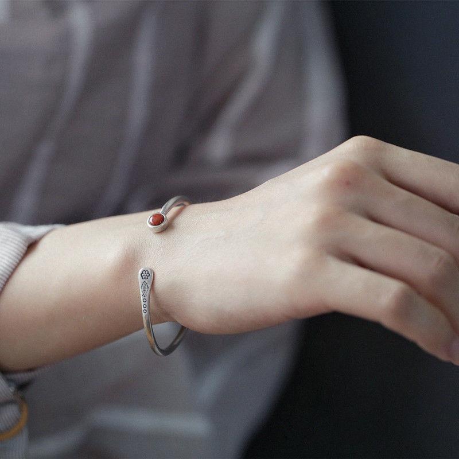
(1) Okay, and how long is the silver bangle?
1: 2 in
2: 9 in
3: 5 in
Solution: 1
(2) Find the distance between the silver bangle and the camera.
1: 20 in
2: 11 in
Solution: 2
